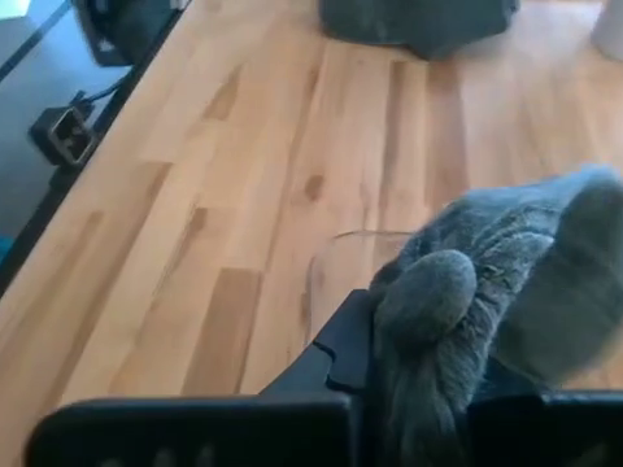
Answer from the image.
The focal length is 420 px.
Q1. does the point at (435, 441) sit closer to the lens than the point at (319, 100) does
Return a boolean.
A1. True

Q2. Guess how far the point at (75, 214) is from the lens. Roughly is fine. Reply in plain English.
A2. Its depth is about 431 mm.

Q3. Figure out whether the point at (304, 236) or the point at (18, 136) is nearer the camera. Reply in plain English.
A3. The point at (304, 236) is closer to the camera.

